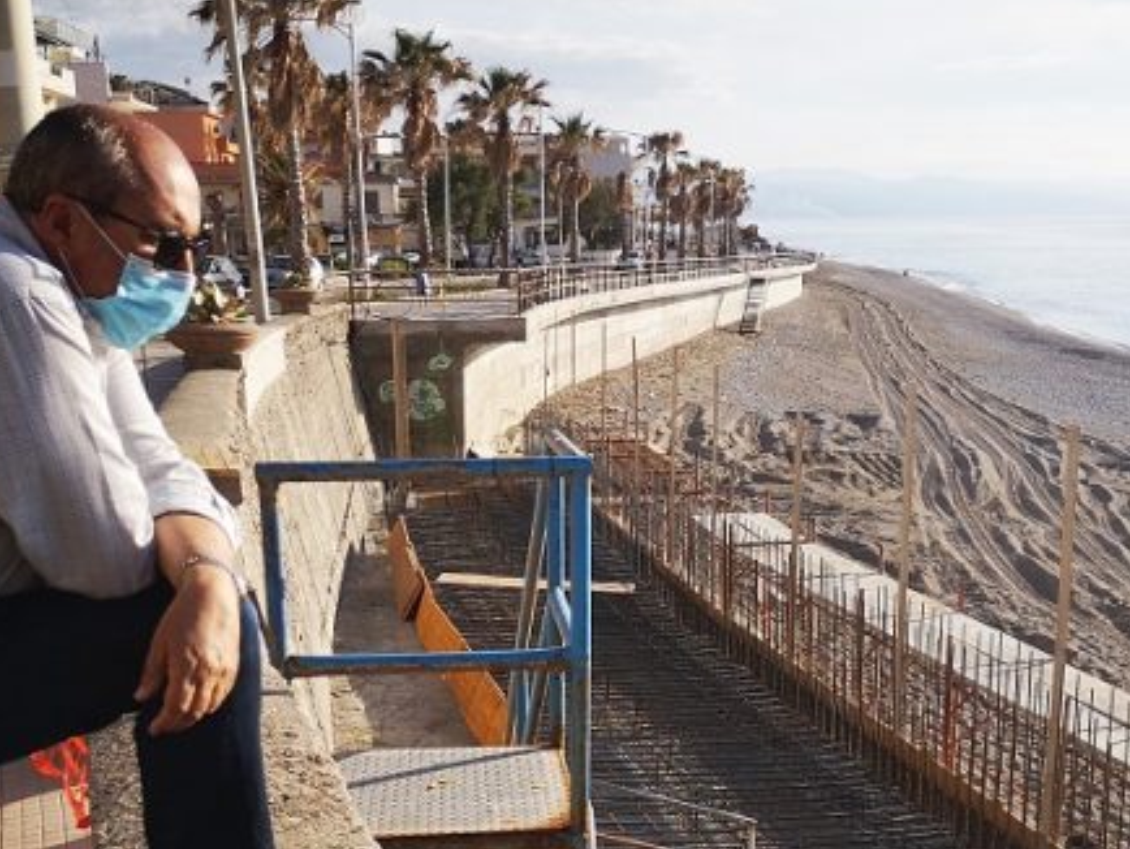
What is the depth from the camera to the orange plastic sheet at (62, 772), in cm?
478.5
